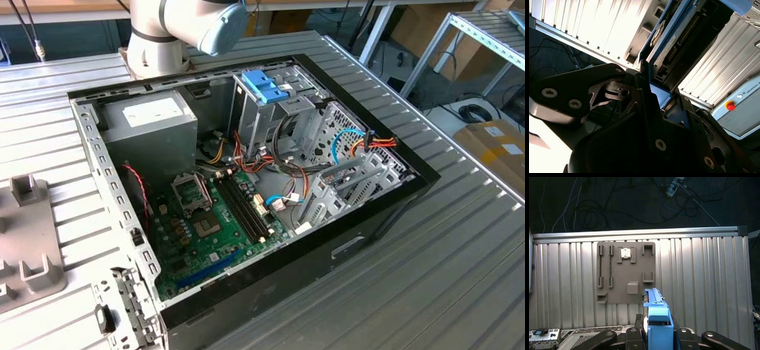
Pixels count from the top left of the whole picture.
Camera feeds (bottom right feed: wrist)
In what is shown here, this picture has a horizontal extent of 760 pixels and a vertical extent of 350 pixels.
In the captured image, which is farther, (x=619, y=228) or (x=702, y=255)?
(x=619, y=228)

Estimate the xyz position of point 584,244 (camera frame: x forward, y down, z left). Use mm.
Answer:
(512, -74, 216)

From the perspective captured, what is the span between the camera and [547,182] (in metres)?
1.360

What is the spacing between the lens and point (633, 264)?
503 mm

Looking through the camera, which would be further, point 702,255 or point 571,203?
point 571,203

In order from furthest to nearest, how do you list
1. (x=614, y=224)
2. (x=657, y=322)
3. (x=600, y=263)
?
(x=614, y=224) → (x=600, y=263) → (x=657, y=322)

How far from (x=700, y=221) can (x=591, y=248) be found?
1.176 meters

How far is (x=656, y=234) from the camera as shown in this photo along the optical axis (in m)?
0.520

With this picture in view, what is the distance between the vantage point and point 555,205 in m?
1.351

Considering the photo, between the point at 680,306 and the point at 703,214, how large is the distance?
3.783 ft

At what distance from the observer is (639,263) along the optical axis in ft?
1.654

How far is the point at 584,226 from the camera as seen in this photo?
4.420ft

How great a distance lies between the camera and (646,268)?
504 millimetres

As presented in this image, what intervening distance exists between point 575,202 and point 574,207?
5.3 centimetres

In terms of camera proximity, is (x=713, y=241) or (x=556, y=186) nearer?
(x=713, y=241)

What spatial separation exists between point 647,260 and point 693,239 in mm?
185

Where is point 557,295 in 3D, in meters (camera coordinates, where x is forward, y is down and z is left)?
(0.503, 0.106, 0.310)

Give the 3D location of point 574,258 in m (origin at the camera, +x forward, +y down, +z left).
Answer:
(0.509, -0.023, 0.250)

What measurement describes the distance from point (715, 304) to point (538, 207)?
167.3 cm

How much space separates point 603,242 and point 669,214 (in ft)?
3.366

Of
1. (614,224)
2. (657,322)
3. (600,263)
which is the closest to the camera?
(657,322)

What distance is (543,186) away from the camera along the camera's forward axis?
4.457 ft

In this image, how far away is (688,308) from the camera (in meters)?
0.511
